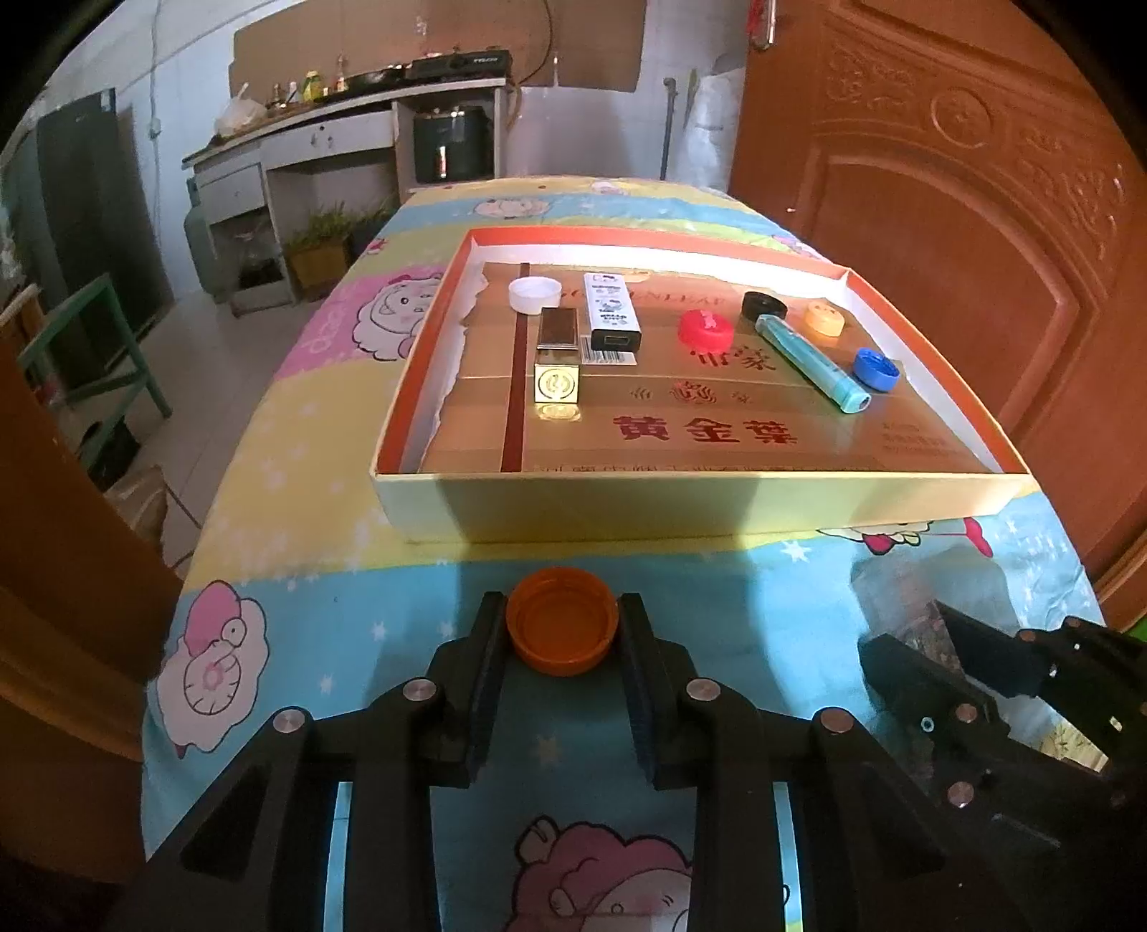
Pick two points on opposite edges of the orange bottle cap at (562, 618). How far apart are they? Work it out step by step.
Physical size ≈ 3.1 cm
Endpoints: (562, 566), (562, 677)
Size in pixels = 677 - 566 = 111 px
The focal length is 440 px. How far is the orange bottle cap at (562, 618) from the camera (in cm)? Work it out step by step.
Depth = focal length · physical size / size in pixels = 440 · 3.1 / 111 = 12.3 cm
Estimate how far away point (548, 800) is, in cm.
9.3
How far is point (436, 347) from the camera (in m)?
0.185
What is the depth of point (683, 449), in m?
0.153
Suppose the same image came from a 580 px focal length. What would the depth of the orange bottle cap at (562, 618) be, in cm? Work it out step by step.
Depth = focal length · physical size / size in pixels = 580 · 3.1 / 111 = 16.2 cm
